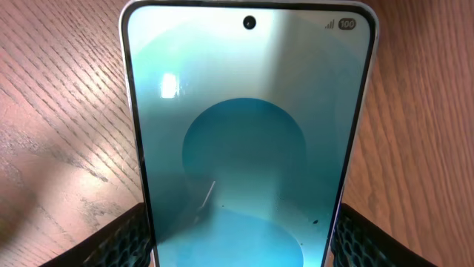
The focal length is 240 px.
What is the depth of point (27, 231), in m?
0.220
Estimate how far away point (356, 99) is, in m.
0.071
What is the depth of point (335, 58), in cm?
6.7
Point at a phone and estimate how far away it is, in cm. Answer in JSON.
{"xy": [247, 70], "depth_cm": 6.8}
